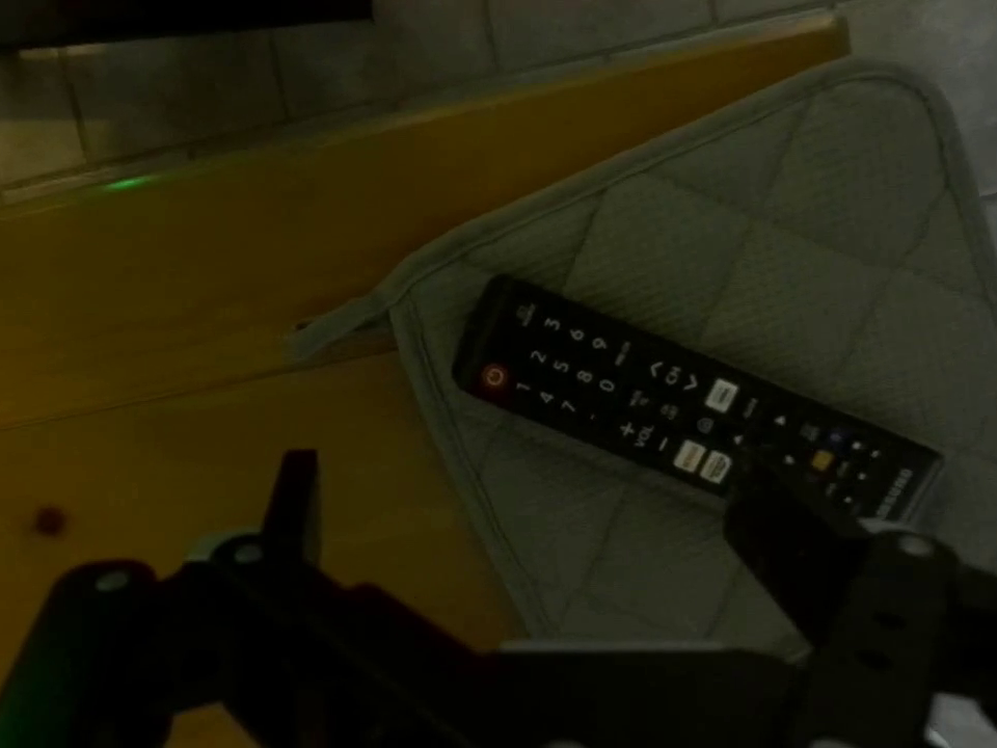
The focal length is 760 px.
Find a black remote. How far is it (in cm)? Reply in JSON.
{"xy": [652, 383], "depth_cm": 27.0}
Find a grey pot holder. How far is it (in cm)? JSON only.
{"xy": [837, 238], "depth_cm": 28.4}
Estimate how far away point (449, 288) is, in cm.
28.9
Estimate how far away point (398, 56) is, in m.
1.139
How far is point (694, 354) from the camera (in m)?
0.271
